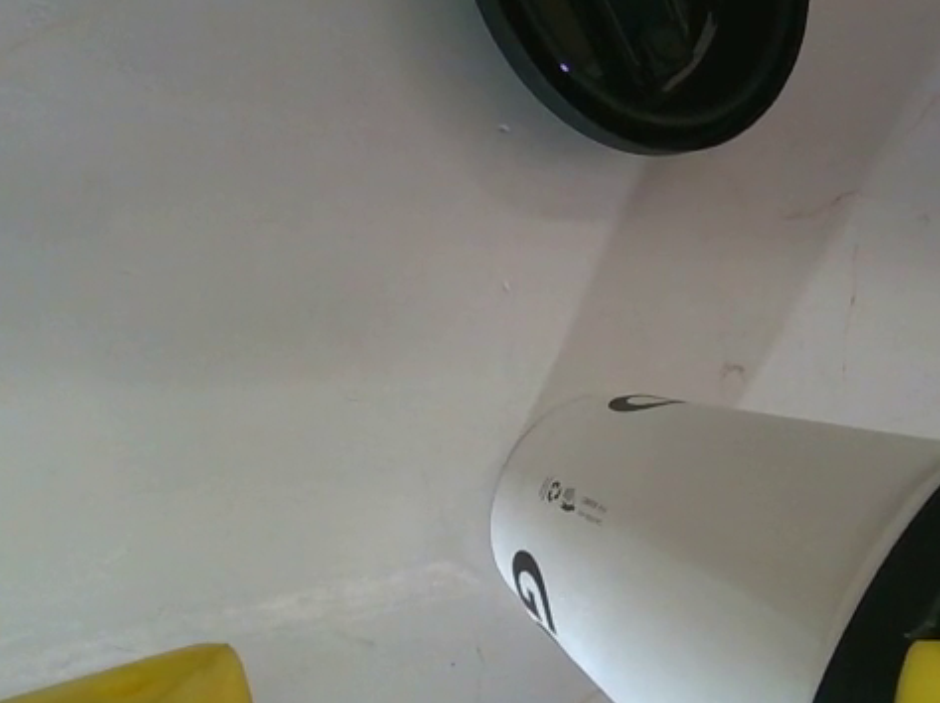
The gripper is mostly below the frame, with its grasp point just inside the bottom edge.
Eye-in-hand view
Input: How far forward must the end effector still travel before its fingertips come level with the black lid at (652, 26)? (Unit: millimetres) Tell me briefly.
Output: 135 millimetres from the fingertips.
Input: How much should the claw move across and up or down to aim at the black lid at (652, 26)? (Unit: millimetres) Answer in a sentence.
Output: Move the gripper 19 millimetres to the right and 70 millimetres up.
